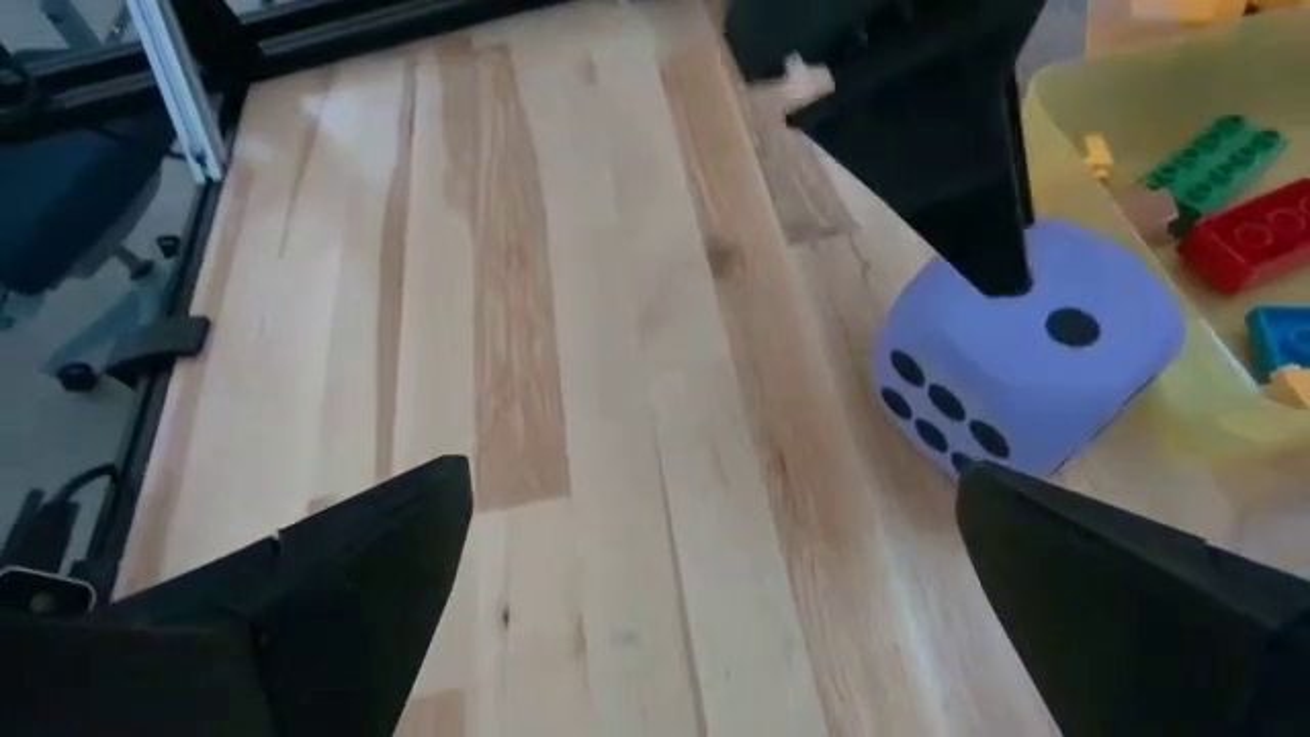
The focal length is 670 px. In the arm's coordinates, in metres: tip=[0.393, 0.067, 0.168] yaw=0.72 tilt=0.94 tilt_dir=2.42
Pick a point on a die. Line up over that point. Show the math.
Die: pixel (1024, 349)
Spot straight below the gripper: (761, 664)
Offset right in the picture: about 0.097 m
Offset up in the picture: about 0.083 m
Picture right, in the arm's axes = (cos(yaw), sin(yaw)) = (cos(0.72), sin(0.72)) = (0.752, 0.659)
Picture up, in the arm's axes = (-sin(yaw), cos(yaw)) = (-0.659, 0.752)
Move = offset right * picture right + offset up * picture up = 0.097 * (0.752, 0.659) + 0.083 * (-0.659, 0.752) = (0.018, 0.126) m
Target = tip + move = (0.393, 0.067) + (0.018, 0.126) = (0.411, 0.193) m
Length of the move = sqrt(0.018^2 + 0.126^2) = 0.127 m
Lined up to begin with (within 0.02 m)? 0.127 >= 0.02, so no
